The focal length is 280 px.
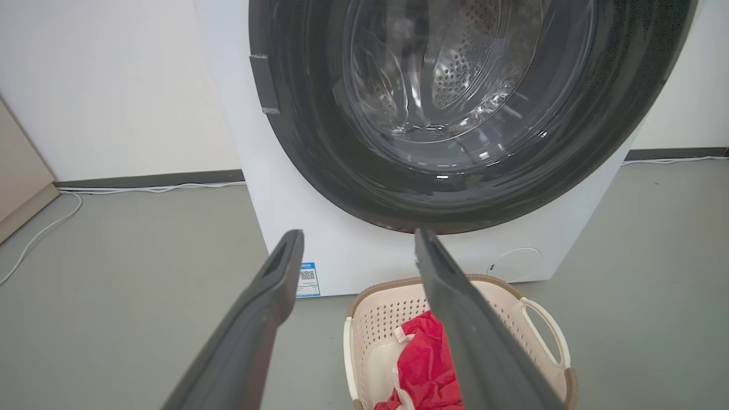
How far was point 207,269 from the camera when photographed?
0.69 metres

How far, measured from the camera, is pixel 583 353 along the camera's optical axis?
49.5 centimetres

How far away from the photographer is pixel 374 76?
36.1cm

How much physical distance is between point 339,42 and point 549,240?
1.662 feet

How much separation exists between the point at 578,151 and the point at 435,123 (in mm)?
198

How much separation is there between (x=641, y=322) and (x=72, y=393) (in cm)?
108.5

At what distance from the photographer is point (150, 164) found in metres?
0.92

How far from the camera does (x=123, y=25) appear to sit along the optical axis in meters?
0.67

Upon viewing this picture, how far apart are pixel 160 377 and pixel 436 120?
65.2cm

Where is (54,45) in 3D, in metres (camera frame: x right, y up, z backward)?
(-0.796, 0.393, -0.671)

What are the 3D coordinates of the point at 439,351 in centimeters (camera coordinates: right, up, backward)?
(12.9, -25.8, -46.0)

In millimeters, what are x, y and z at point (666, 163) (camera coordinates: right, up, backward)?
(1171, 131, -1019)

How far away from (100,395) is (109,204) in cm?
66.3

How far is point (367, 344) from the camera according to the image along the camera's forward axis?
0.50 meters

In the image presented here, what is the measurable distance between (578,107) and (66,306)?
3.447 feet

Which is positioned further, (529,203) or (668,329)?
(668,329)

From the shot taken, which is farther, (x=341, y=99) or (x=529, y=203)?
(x=529, y=203)

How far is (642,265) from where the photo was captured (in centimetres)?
64.5

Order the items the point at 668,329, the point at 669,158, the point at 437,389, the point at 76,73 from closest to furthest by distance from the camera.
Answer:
the point at 437,389, the point at 668,329, the point at 76,73, the point at 669,158

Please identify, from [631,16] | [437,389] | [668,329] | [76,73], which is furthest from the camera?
[76,73]

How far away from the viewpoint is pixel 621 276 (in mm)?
623

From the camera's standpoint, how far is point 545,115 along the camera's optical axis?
0.38 m

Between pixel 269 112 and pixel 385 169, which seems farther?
pixel 385 169
